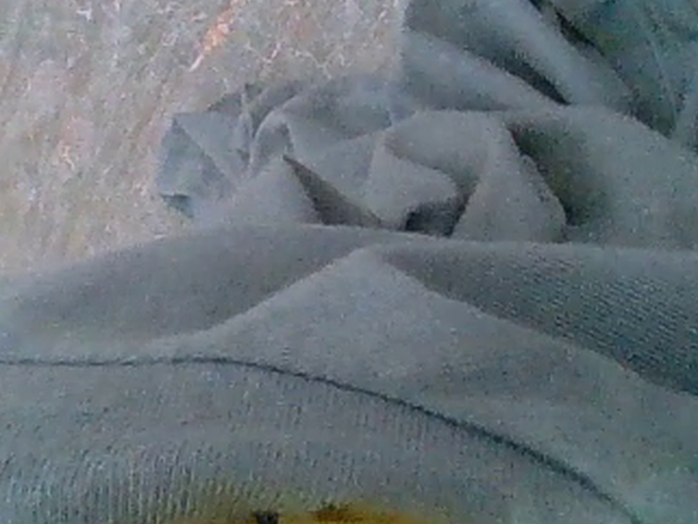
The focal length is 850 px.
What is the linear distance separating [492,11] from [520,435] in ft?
0.577

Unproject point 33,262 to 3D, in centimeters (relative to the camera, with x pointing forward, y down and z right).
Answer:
(51.7, 0.0, -19.7)

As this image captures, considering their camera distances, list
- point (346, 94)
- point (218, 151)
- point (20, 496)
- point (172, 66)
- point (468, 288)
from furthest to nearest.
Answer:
1. point (172, 66)
2. point (218, 151)
3. point (346, 94)
4. point (468, 288)
5. point (20, 496)

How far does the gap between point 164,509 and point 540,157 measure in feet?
0.485

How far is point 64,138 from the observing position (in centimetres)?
48.5

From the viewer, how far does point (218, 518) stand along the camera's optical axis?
0.072 metres

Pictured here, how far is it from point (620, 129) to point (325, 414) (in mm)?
140

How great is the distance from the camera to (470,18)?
236 mm

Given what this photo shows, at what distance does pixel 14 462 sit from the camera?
2.77 inches

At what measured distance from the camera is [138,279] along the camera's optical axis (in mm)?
102

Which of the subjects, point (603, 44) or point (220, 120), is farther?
point (220, 120)

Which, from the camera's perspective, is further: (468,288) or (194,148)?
(194,148)

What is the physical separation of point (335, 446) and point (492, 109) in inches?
6.73

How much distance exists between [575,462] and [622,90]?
16.9cm

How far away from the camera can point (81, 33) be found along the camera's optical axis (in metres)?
0.466

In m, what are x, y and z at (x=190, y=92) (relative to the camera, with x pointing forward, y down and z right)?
(0.392, -0.080, -0.075)

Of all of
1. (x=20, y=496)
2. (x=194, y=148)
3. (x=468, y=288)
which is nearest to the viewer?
(x=20, y=496)

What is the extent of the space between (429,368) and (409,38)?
0.182 meters

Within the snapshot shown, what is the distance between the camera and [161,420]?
7.4 cm

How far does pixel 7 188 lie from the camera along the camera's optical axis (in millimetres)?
542

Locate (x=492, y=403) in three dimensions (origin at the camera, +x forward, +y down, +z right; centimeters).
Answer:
(7.9, 1.3, 1.3)

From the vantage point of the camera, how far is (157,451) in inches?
2.81

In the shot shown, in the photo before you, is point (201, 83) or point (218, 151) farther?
point (201, 83)
